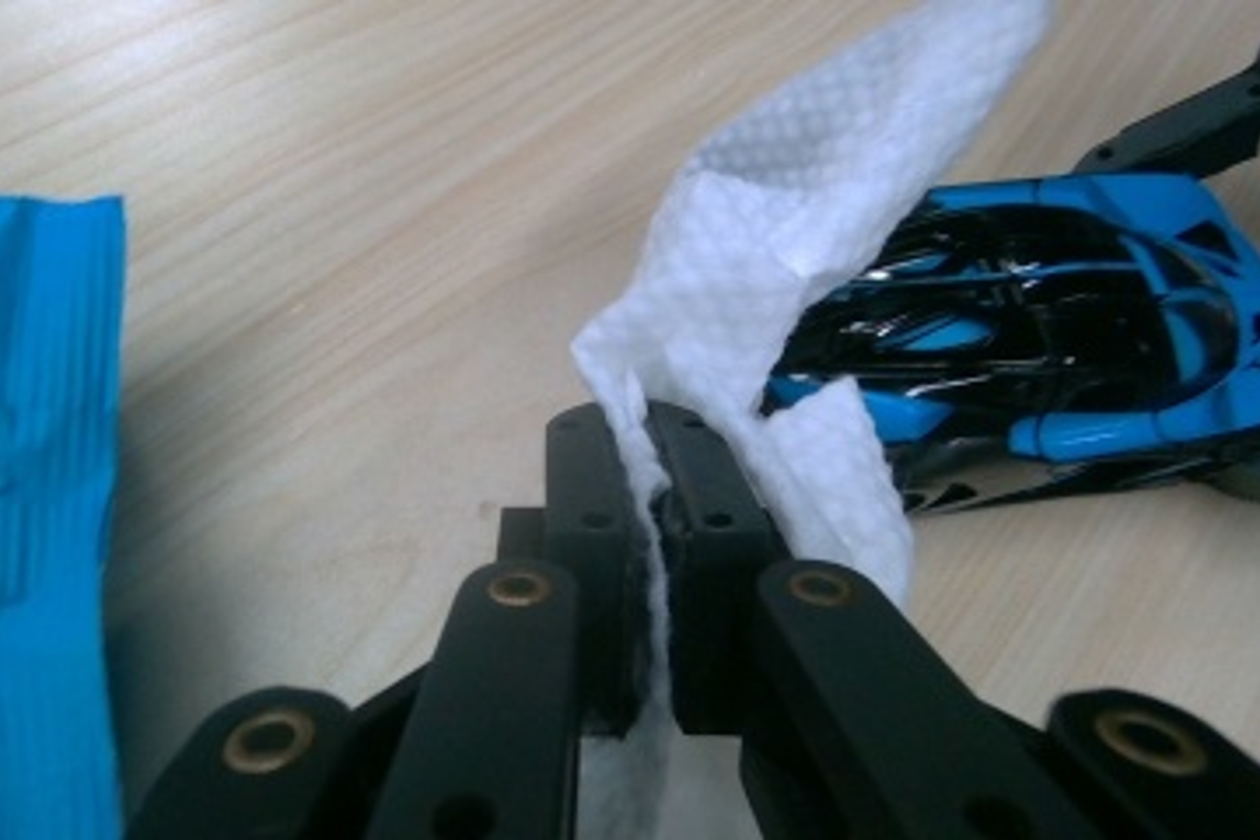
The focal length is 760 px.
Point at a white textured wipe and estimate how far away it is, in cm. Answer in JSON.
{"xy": [792, 194], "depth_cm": 11.2}
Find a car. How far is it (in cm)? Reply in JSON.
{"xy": [1062, 327], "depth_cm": 13.1}
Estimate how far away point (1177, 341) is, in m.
0.143
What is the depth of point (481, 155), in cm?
17.3
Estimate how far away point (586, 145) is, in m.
0.179
